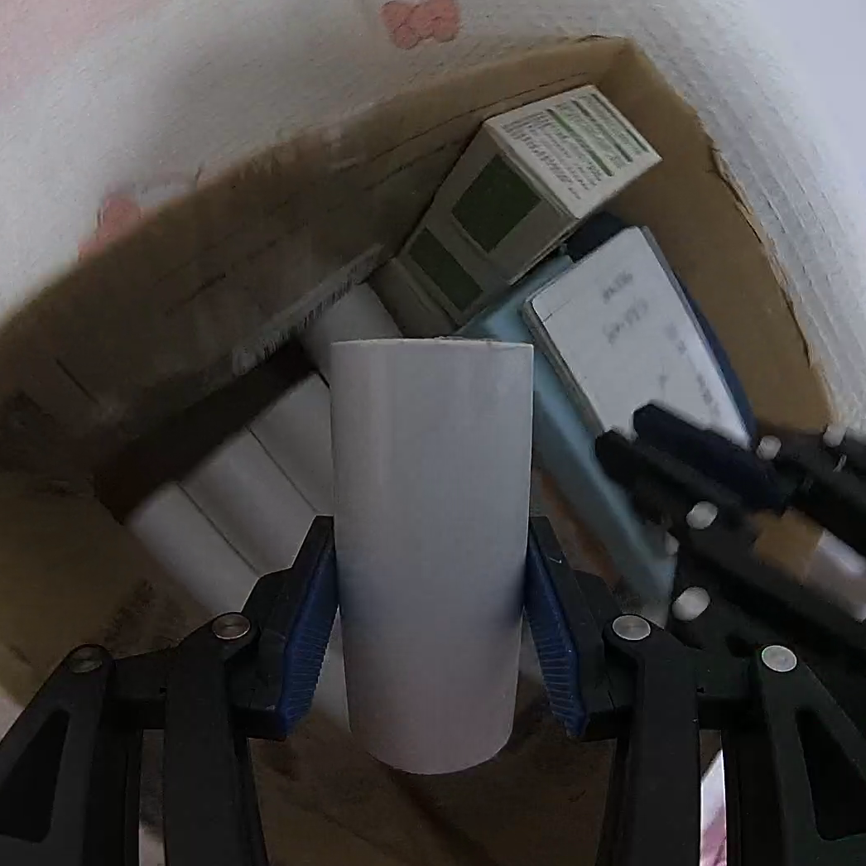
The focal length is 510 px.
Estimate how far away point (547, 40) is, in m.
0.212
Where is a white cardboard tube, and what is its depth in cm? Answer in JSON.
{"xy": [432, 419], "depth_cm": 9.5}
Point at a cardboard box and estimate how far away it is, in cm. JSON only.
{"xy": [542, 165], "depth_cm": 16.1}
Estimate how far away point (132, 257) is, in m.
0.088
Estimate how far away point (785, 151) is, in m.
0.180
